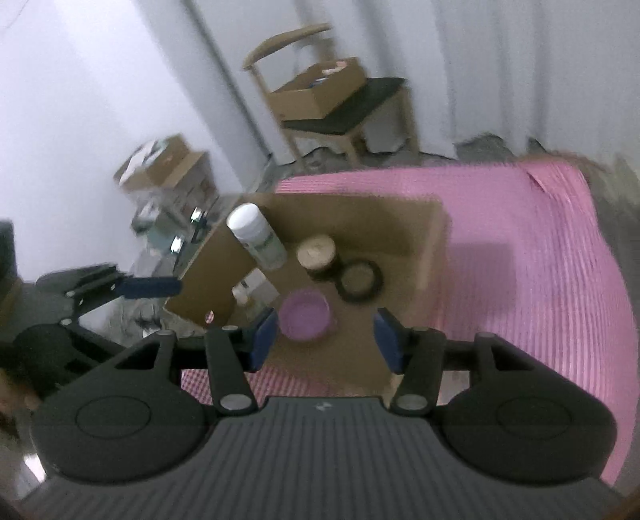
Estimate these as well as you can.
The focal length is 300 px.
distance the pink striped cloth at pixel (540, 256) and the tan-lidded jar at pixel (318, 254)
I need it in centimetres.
I get 32.3 centimetres.
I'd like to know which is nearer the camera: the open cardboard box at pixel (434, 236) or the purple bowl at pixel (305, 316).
That's the open cardboard box.
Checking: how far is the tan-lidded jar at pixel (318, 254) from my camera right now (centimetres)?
The camera is 42.4 centimetres from the tan-lidded jar at pixel (318, 254).
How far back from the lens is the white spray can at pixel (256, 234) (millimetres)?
It's 430 millimetres away.
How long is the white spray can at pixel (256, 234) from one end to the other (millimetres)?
Looks like 120 millimetres.
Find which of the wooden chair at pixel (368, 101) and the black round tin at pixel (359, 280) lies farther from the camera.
The more distant is the wooden chair.
